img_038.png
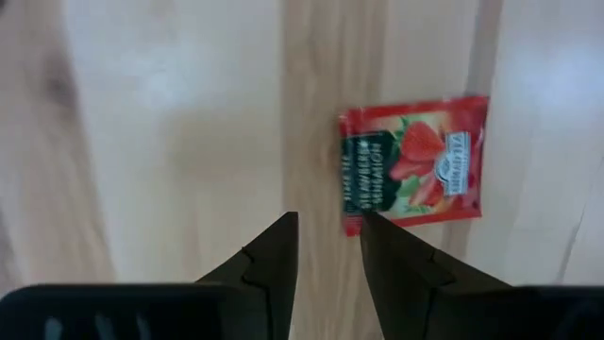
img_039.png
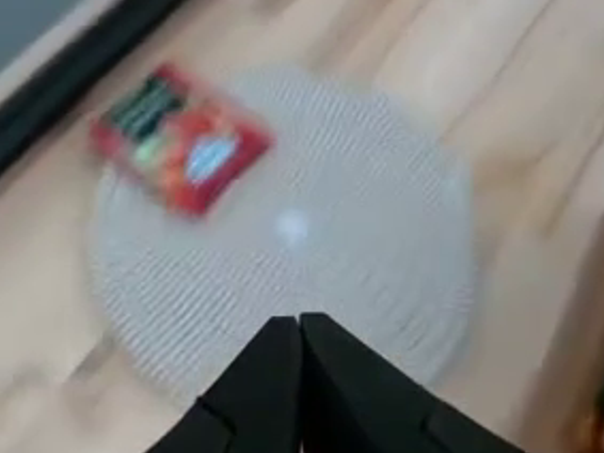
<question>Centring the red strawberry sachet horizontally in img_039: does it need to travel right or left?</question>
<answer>right</answer>
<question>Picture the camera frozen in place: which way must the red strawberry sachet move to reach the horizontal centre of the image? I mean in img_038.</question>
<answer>left</answer>
